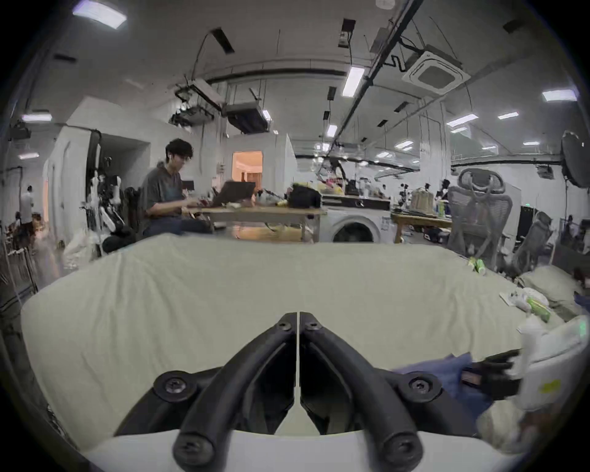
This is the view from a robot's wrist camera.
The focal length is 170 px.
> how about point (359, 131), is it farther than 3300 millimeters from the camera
Yes
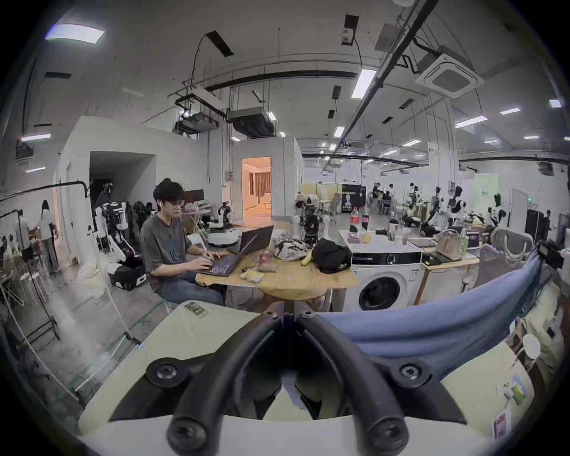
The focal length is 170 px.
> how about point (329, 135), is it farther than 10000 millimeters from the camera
No
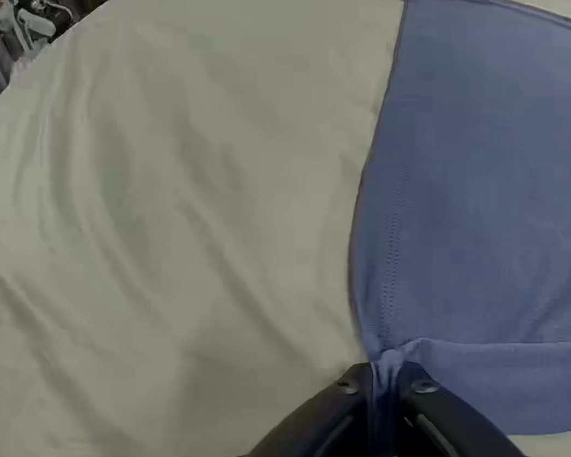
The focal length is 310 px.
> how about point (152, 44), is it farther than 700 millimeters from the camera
No
